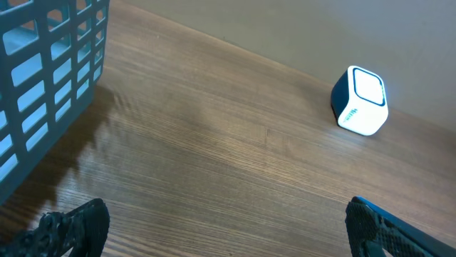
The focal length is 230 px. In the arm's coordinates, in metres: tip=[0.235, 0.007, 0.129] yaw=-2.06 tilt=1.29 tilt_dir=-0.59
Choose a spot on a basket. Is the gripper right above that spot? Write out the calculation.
Basket: at (62, 78)
Spot straight below the gripper: below the image
Error right in the image ≈ -0.127 m
Error up in the image ≈ 0.122 m
Image right, in the arm's axes = (cos(yaw), sin(yaw)) = (cos(-2.06), sin(-2.06)) = (-0.470, -0.883)
Image up, in the arm's axes = (-sin(yaw), cos(yaw)) = (0.883, -0.470)
Move = error right × image right + error up × image up = -0.127 × (-0.470, -0.883) + 0.122 × (0.883, -0.470) = (0.167, 0.055) m
Target = tip + move = (0.235, 0.007) + (0.167, 0.055) = (0.402, 0.062) m
Distance to move = √(0.167² + 0.055²) = 0.176 m
Lined up (within 0.02 m)? 0.176 ≥ 0.02, so no
